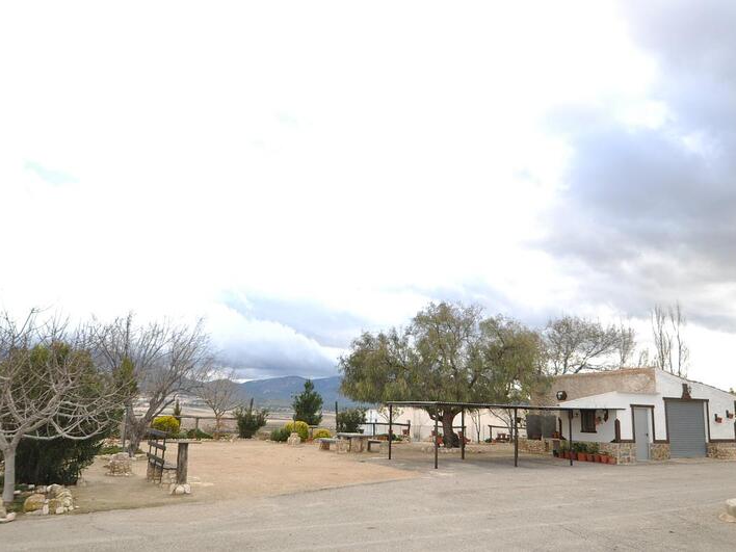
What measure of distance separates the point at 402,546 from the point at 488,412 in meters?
29.1

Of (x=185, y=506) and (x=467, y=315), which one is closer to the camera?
(x=185, y=506)

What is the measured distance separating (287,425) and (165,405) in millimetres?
10198

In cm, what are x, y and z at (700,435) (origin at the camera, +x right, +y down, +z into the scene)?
(1424, 683, 2565)

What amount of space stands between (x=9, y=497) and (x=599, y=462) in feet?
63.4

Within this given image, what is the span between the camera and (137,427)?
69.0 feet

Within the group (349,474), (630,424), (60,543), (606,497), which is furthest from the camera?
(630,424)

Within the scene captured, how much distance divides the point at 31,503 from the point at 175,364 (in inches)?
550

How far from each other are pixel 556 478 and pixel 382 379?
409 inches

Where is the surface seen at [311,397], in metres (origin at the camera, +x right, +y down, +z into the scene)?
(-3.40, 7.35, 36.51)

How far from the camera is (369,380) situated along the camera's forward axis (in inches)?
1009

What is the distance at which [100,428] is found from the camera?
41.0 feet

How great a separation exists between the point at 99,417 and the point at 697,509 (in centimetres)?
1337

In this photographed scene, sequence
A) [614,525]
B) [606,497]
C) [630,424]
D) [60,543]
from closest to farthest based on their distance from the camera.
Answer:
[60,543] → [614,525] → [606,497] → [630,424]

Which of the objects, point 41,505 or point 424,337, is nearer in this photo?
point 41,505

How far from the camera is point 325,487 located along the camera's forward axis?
14.2 m

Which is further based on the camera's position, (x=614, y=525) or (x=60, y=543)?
(x=614, y=525)

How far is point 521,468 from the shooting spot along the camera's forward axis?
63.4 ft

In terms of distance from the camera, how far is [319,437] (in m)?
31.3

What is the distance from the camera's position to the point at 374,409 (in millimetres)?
39337

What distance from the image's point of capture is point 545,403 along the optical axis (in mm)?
27067

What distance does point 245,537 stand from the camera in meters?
8.56

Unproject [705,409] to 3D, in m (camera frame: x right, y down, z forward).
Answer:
(14.68, 5.81, 26.03)
